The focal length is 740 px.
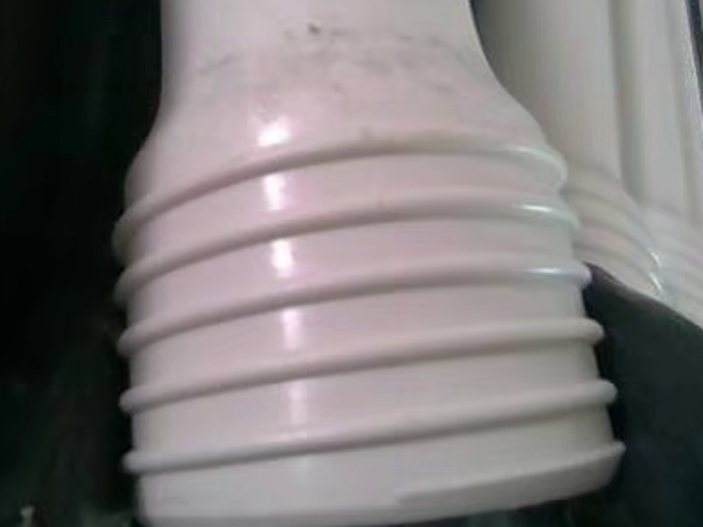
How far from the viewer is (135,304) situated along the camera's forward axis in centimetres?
7.5

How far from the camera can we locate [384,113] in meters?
0.071

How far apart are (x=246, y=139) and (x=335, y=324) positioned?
0.80 inches

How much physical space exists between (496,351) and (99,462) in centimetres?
3.9

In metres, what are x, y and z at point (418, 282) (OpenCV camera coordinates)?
(0.006, 0.002, 0.068)

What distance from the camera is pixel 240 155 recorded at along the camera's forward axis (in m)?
0.070

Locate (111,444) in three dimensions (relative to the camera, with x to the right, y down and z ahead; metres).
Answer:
(-0.024, 0.018, 0.072)

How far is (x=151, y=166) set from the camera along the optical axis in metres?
0.075

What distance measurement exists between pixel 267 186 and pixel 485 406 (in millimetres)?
28

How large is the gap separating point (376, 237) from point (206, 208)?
0.017m

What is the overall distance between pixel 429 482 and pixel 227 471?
0.059 feet

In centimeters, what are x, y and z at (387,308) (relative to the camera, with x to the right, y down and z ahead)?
(0.3, 0.4, 6.7)

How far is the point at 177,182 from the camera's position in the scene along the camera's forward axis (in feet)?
0.237

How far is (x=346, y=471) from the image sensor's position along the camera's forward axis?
0.207 feet

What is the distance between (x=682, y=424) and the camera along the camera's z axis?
0.070 metres

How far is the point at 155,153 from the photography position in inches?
2.98

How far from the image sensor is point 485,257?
2.75 inches
